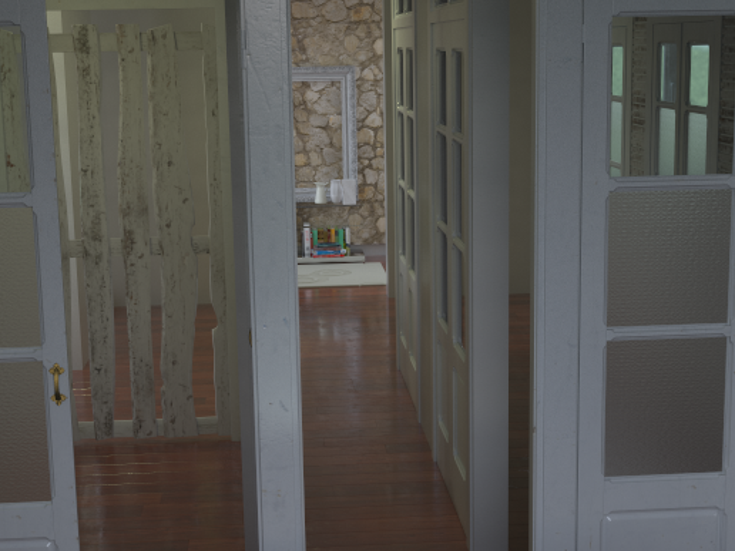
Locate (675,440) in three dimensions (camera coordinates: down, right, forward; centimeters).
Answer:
(48, 90, 369)

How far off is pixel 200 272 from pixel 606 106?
6.75 metres

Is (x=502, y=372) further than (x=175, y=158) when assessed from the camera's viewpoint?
No

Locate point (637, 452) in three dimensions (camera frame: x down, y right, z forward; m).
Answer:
(0.52, 0.79, 3.69)

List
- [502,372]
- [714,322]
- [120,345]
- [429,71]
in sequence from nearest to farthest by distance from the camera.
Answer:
1. [714,322]
2. [502,372]
3. [429,71]
4. [120,345]

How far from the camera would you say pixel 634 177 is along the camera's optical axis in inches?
140

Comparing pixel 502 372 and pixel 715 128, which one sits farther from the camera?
pixel 502 372

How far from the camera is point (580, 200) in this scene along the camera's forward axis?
3548mm

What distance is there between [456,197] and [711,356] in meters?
1.82

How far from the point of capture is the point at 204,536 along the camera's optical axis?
17.2 ft

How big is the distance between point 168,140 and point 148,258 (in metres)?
0.60

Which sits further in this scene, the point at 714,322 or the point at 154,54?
the point at 154,54

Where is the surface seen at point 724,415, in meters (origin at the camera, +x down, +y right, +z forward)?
(0.41, 1.05, 3.69)

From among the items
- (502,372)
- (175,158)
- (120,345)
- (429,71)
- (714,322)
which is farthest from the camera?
(120,345)

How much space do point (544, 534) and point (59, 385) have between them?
4.79 ft

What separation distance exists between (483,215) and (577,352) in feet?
3.92

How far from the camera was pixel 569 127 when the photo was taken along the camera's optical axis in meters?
3.48

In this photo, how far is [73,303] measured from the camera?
7911 mm

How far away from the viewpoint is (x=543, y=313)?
11.7 feet

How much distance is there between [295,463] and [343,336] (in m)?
5.16

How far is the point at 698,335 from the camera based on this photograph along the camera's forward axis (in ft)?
11.9

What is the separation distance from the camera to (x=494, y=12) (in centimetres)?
459

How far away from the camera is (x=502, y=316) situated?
4.80 m
